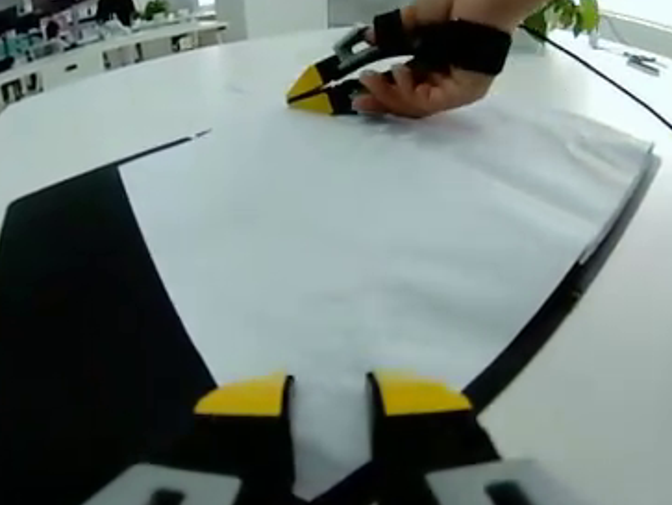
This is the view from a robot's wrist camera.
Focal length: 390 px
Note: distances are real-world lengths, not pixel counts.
the spot at x=110, y=306–the spot at x=247, y=378 distance	8.2 centimetres
depth difference (the spot at x=110, y=306 farther than the spot at x=52, y=396)	4.2 centimetres
camera range gap the spot at x=643, y=98 over the spot at x=548, y=444	33.3 centimetres
Euclidean distance the spot at x=643, y=98 to the spot at x=195, y=87	69.7 centimetres
the spot at x=195, y=87 camera distance	49.8 centimetres
the spot at x=630, y=128 ↔ the spot at x=52, y=396 distance	52.3 centimetres
